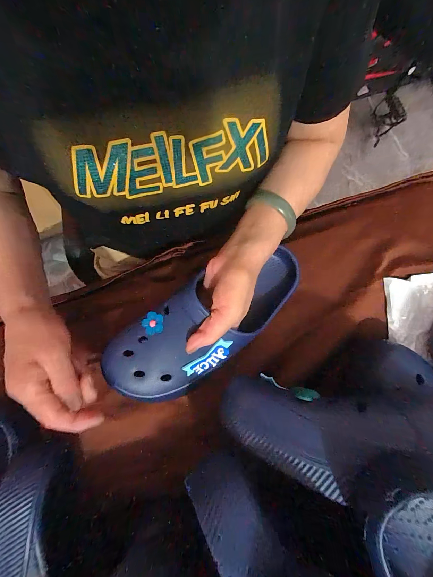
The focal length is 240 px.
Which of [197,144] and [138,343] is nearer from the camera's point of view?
[197,144]

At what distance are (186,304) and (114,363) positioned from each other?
0.11 metres

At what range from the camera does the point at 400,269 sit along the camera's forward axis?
1.106 feet

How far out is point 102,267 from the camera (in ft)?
1.49

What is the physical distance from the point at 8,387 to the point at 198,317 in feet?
0.56

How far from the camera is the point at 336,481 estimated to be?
0.615ft

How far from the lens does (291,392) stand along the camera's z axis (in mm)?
237

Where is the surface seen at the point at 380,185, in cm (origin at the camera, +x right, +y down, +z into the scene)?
(66.7, -42.0, 98.9)

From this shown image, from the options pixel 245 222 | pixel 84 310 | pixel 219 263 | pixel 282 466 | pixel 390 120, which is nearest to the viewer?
pixel 282 466

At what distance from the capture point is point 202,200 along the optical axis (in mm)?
268

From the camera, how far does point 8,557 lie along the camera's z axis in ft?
0.70

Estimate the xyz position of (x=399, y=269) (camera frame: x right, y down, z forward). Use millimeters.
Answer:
(254, -26, 337)

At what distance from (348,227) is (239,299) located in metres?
0.24

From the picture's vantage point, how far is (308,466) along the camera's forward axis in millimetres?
195

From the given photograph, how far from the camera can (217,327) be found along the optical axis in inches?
9.11

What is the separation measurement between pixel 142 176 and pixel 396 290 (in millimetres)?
348

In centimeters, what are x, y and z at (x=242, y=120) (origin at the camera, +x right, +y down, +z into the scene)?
(2.1, -13.8, 19.9)

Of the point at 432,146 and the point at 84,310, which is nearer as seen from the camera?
the point at 84,310

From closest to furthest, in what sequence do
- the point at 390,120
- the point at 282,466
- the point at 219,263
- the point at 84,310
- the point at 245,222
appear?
the point at 282,466
the point at 219,263
the point at 245,222
the point at 84,310
the point at 390,120

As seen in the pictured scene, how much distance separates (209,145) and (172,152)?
0.03m

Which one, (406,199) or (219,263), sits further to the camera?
(406,199)

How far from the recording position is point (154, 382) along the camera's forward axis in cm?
26.7

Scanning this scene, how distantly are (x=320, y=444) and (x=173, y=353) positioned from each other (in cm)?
15.7
